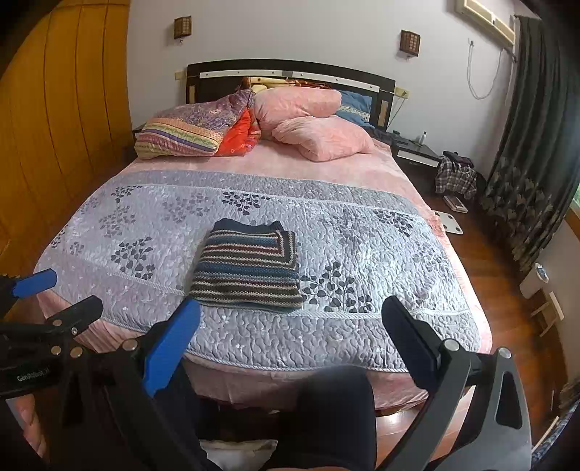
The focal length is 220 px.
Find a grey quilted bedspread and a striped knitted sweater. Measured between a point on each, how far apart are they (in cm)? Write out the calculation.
Grey quilted bedspread: pixel (129, 246), depth ~ 58.5 cm
Striped knitted sweater: pixel (246, 265), depth ~ 53.8 cm
Offset in the image plane ~ 40.9 cm
Depth offset = 58.5 - 53.8 = 4.7 cm
Distance = sqrt(offset in the image plane**2 + depth offset**2) = sqrt(40.9**2 + 4.7**2) = 41.2 cm
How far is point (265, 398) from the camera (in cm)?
46.3
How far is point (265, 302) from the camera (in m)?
0.475
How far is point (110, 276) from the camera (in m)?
0.489
